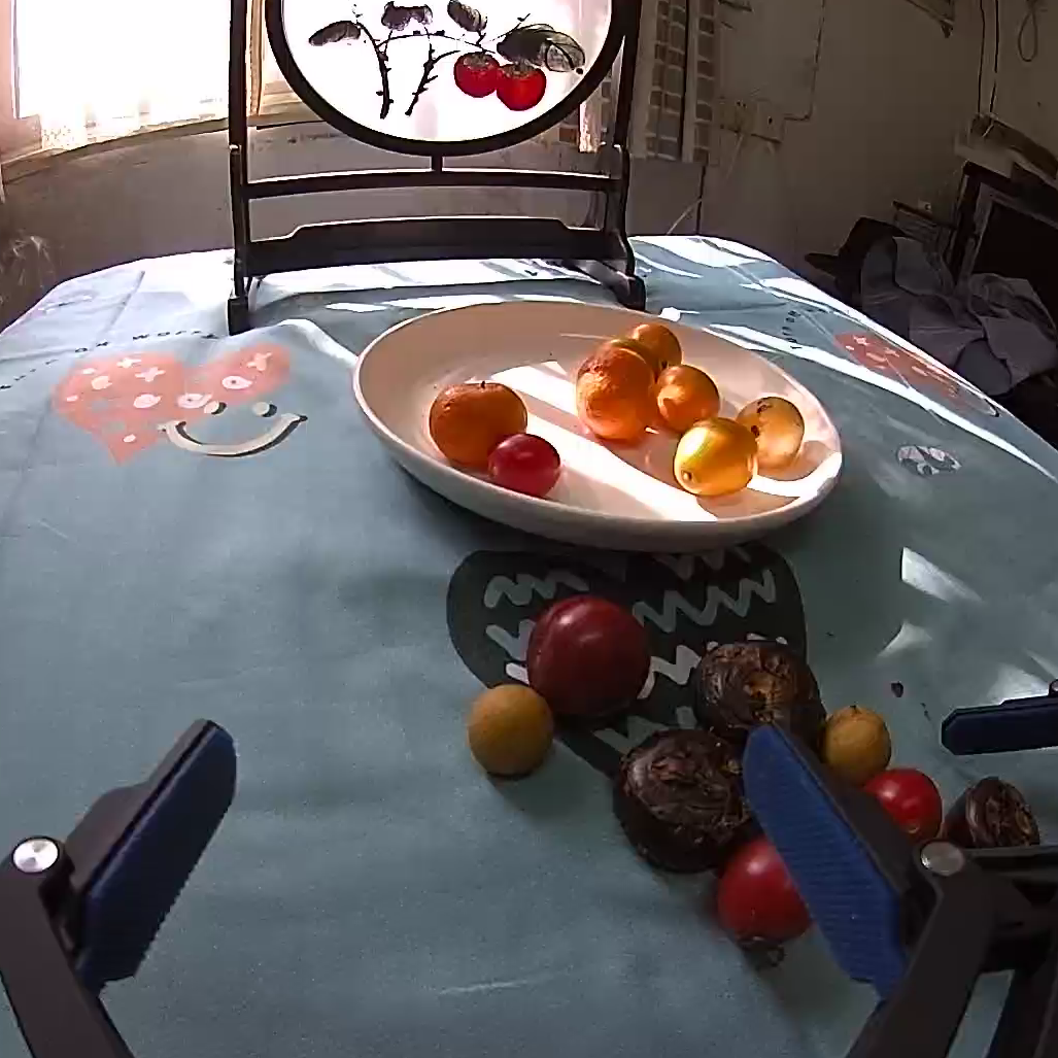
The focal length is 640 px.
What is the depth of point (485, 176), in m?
0.493
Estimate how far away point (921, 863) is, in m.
0.062
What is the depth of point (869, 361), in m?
0.458
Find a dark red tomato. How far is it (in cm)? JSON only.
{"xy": [908, 793], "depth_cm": 14.3}
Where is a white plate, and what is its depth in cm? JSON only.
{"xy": [536, 352], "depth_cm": 40.1}
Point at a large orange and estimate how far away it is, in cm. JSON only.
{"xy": [473, 417], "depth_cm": 27.5}
